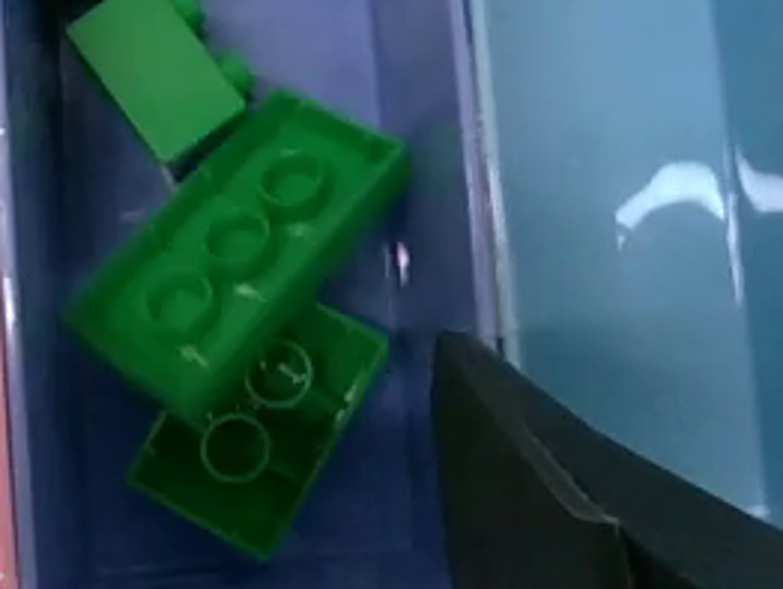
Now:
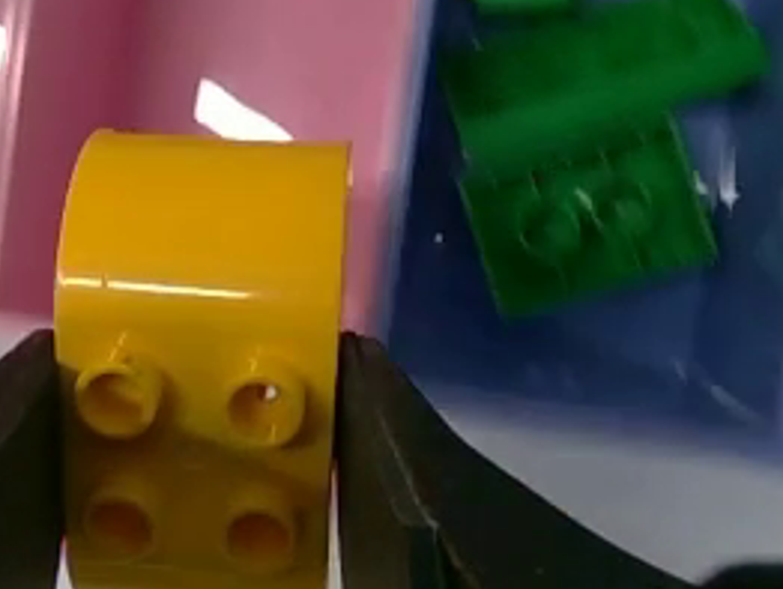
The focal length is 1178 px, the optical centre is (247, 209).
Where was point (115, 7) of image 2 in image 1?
out of view
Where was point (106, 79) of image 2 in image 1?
out of view
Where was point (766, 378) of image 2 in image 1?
hidden
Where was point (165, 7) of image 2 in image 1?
out of view
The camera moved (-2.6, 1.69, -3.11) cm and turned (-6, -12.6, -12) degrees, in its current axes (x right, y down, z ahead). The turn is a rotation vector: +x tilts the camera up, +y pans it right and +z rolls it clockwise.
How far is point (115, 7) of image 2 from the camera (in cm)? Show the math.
Same point in image 1: out of view, so can't triangulate
Depth ≈ 27.0 cm
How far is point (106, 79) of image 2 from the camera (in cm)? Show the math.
Same point in image 1: out of view, so can't triangulate
Depth ≈ 27.2 cm
